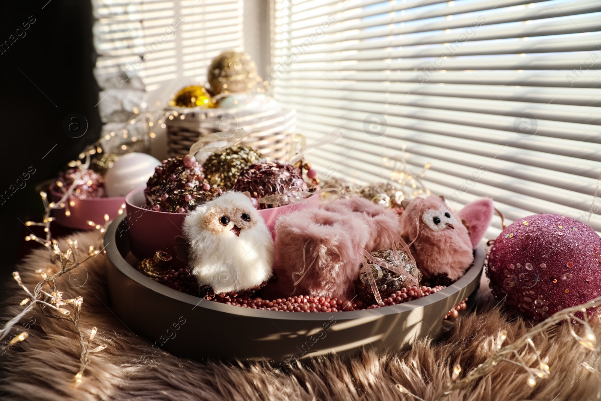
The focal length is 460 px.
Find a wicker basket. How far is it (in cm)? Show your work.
Position in the image: (253, 121)
Edges: (166, 125), (294, 129)
Apparent size = √((294 - 166)² + (129 - 125)²) = 128 px
True size ≈ 21.8 cm
Distance = focal length × true size / apparent size = 460 × 21.8 / 128 = 78.3 cm
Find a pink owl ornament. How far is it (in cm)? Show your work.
Position in the image: (444, 235)
Edges: (414, 257), (491, 201)
Apparent size = √((491 - 414)² + (257 - 201)²) = 95 px
True size ≈ 10.0 cm
Distance = focal length × true size / apparent size = 460 × 10.0 / 95 = 48.4 cm
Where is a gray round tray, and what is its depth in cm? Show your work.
Position in the image: (263, 326)
Edges: (113, 307), (470, 298)
Apparent size = √((470 - 113)² + (307 - 298)²) = 357 px
True size ≈ 31.4 cm
Distance = focal length × true size / apparent size = 460 × 31.4 / 357 = 40.5 cm
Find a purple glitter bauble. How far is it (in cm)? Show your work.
Position in the image: (270, 181)
Edges: (236, 181), (303, 180)
Apparent size = √((303 - 236)² + (181 - 180)²) = 67 px
True size ≈ 7.6 cm
Distance = focal length × true size / apparent size = 460 × 7.6 / 67 = 52.2 cm
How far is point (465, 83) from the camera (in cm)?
66.7
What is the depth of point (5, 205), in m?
1.021
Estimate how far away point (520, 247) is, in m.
0.469
